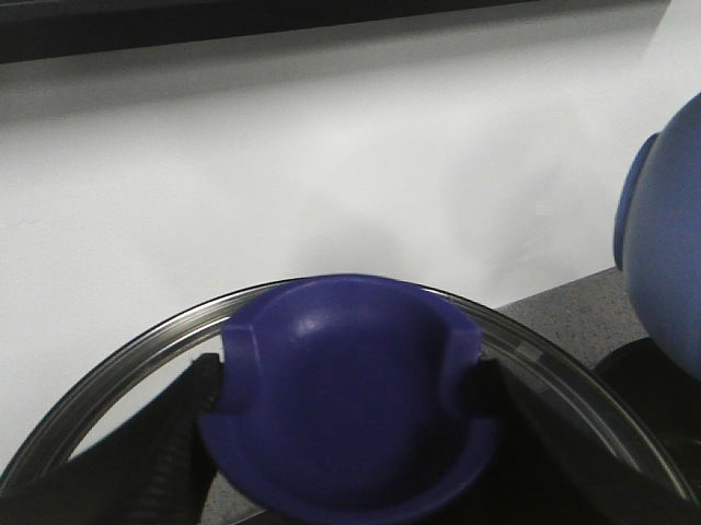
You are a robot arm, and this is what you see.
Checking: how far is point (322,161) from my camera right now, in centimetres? 37 cm.
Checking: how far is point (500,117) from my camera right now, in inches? 17 in.
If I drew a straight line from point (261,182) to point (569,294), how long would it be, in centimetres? 36 cm.
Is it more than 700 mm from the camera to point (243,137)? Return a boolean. False
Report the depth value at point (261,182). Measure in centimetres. 36 cm.
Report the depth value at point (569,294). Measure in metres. 0.56 m.
